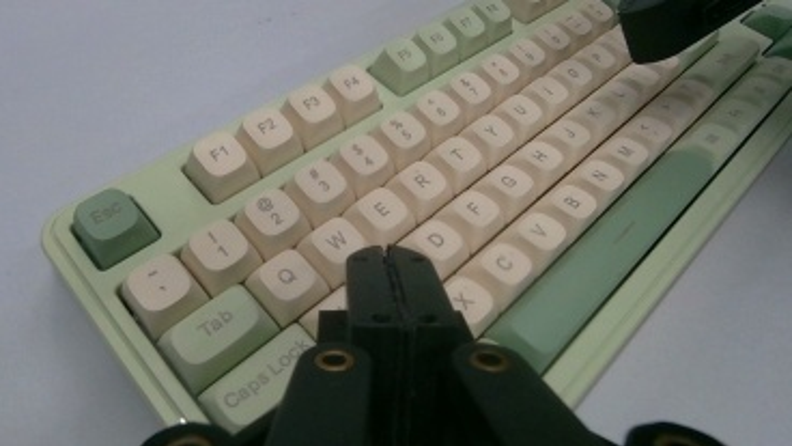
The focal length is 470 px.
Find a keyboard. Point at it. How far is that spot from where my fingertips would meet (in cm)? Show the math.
Where the fingertips would meet: at (375, 290), depth: about 11.4 cm
Keyboard: at (491, 147), depth: about 16.6 cm
Ahead = object depth - fingertip depth = 16.6 - 11.4 = 5.2 cm
Right of the fingertips: about 4.6 cm
Down from the fingertips: about -4.7 cm
Distance = sqrt(ahead^2 + right^2 + down^2) = sqrt(5.2^2 + 4.6^2 + (-4.7)^2) = 8.4 cm
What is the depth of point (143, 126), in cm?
20.8
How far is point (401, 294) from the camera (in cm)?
8.5
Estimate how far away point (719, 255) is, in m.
0.18
